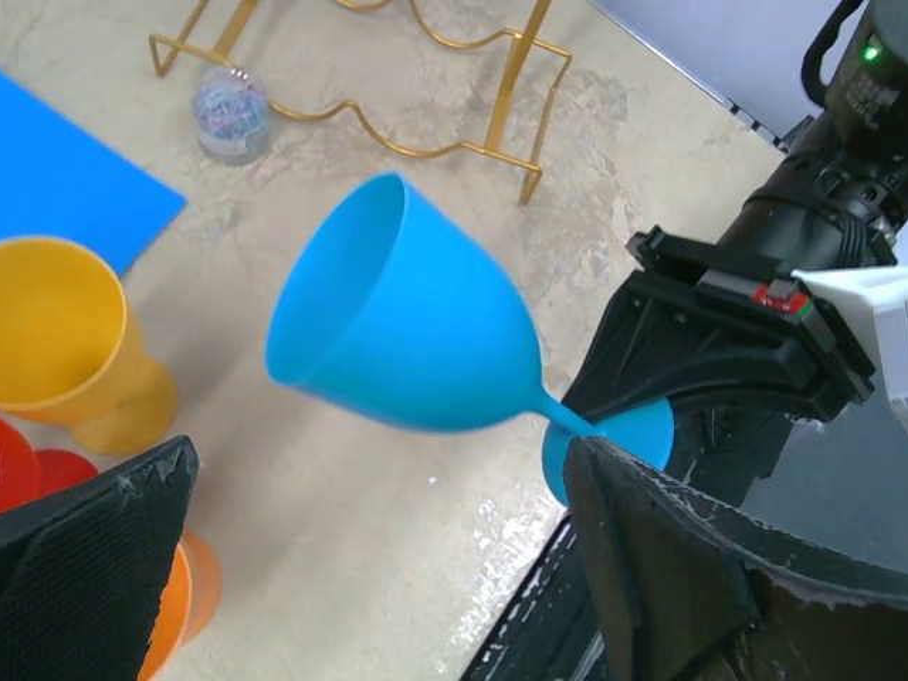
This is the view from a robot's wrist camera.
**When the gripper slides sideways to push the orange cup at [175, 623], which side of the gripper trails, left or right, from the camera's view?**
right

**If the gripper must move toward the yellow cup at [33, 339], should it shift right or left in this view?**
left

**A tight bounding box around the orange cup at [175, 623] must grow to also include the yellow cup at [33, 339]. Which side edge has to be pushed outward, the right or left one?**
left

